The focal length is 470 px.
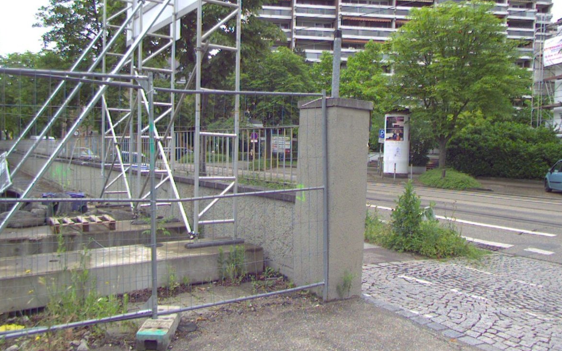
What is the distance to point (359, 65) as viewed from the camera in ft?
175

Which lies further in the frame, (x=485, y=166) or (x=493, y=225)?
(x=485, y=166)

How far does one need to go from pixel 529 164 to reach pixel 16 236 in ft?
93.5

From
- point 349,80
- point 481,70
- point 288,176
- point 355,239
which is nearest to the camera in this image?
point 288,176

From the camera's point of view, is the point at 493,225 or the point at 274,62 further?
the point at 274,62

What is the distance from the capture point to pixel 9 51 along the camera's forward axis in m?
50.1

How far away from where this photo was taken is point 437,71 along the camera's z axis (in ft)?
85.7

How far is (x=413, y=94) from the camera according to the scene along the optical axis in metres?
28.5

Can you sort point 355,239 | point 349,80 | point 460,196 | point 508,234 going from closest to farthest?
point 355,239, point 508,234, point 460,196, point 349,80

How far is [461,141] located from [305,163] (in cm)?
2905

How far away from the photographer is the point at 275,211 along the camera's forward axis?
5.46 metres

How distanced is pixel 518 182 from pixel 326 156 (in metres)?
24.7

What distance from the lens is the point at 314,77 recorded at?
51.9 m

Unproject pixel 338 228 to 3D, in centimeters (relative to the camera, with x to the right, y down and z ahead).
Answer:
(56, 50, 469)

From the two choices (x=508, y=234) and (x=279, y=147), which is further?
(x=508, y=234)

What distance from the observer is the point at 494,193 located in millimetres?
18630

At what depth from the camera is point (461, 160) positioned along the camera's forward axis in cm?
3165

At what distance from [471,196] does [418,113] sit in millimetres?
18567

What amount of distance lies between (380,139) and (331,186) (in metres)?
33.2

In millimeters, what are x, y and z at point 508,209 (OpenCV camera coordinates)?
(6381, 896, 13721)

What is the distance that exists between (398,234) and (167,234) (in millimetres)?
3842

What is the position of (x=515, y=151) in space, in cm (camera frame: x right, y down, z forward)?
(1384, -137, 2885)

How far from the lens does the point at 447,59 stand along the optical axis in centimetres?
2568
